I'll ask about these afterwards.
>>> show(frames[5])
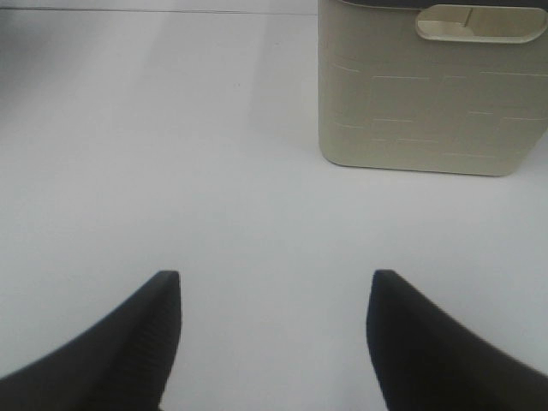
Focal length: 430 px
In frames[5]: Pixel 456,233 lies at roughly 42.8 cm from the camera.
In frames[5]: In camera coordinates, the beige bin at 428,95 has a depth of 38.0 cm.
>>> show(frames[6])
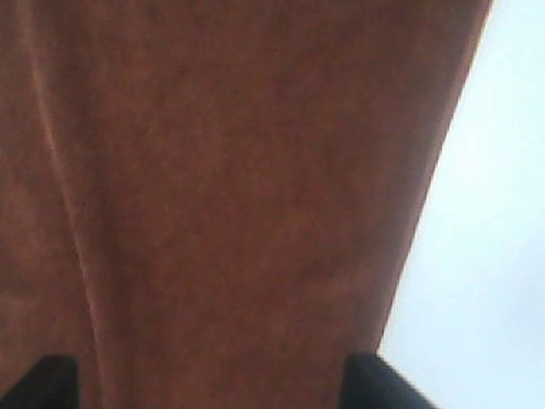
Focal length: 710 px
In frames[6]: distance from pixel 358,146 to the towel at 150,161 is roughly 9.3 cm
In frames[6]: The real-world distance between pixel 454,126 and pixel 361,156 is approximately 4.0 cm.
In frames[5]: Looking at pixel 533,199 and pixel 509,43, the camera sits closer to pixel 509,43.
